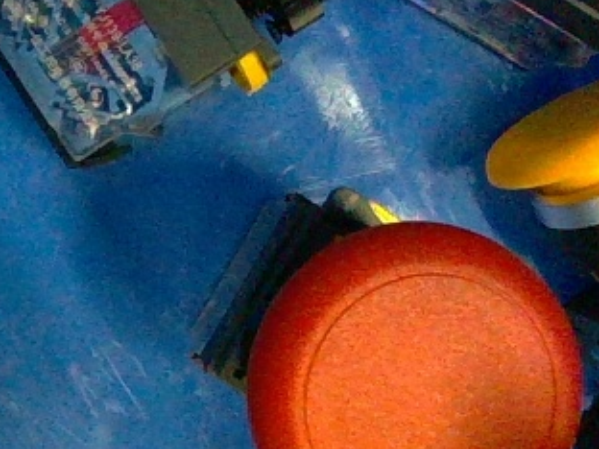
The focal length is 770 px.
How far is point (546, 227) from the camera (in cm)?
14.4
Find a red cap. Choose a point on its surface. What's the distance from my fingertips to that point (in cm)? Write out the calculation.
Where the fingertips would meet: at (255, 394), depth ≈ 10.2 cm
Red cap: at (413, 390), depth ≈ 8.0 cm
Ahead = object depth - fingertip depth = 8.0 - 10.2 = -2.2 cm
Right of the fingertips ≈ 1.5 cm
Down from the fingertips ≈ -0.5 cm
Straight-line distance = sqrt(ahead^2 + right^2 + down^2) = sqrt((-2.2)^2 + 1.5^2 + (-0.5)^2) = 2.7 cm
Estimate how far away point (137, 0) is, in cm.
12.1
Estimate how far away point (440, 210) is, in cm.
15.5
